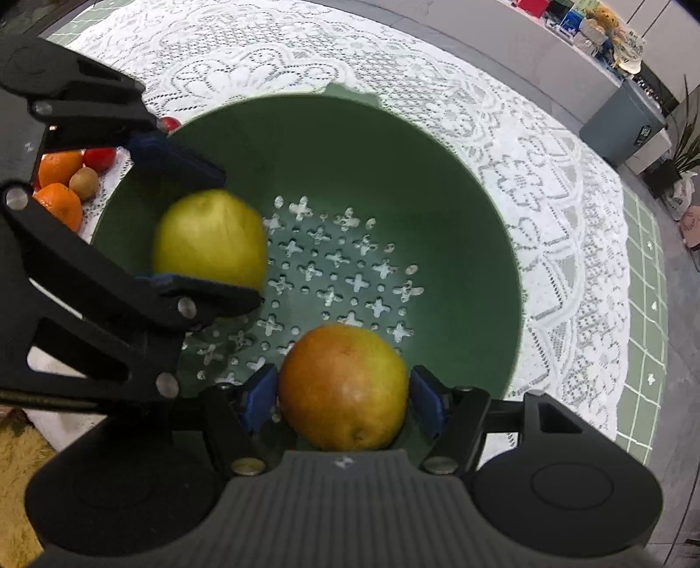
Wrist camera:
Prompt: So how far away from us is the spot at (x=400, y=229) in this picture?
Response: ~20.6 cm

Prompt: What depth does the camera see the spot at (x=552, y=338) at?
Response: ~22.7 cm

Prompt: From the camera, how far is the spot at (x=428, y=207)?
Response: ~17.8 cm

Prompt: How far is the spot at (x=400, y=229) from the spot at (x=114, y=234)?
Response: ~16.5 cm

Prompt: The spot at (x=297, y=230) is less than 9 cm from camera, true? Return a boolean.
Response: false

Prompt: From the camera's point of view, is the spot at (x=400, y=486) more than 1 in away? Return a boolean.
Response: true

